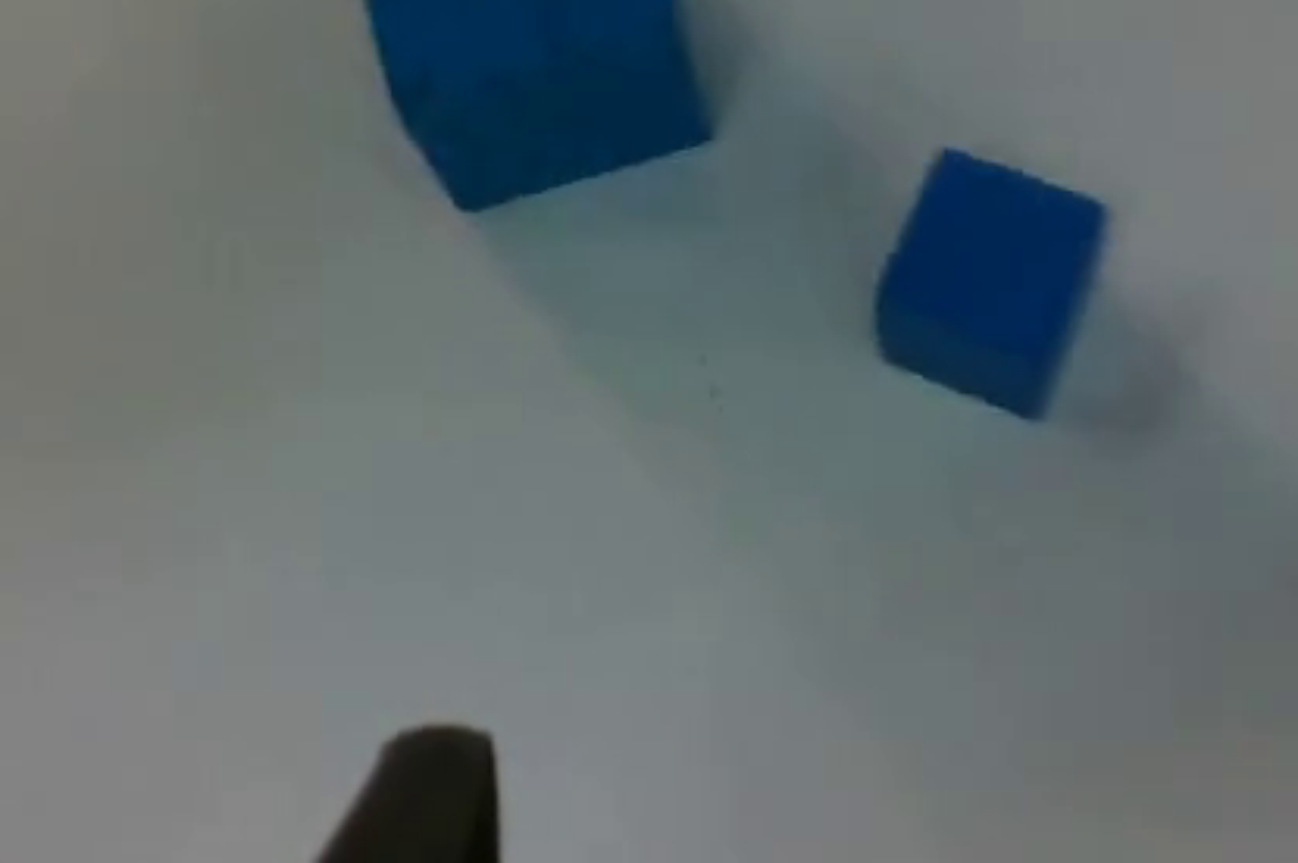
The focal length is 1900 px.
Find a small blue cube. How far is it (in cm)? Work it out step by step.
Location: (996, 279)
Edge pixels: (946, 385), (1028, 175)
Size in the image = √((1028 − 946)² + (385 − 175)²) = 225 px
Real size ≈ 3.9 cm
Depth = focal length × real size ÷ size in the image = 1900 × 3.9 ÷ 225 = 32.9 cm
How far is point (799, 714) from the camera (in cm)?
31.7
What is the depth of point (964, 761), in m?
0.31
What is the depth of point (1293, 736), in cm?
30.3
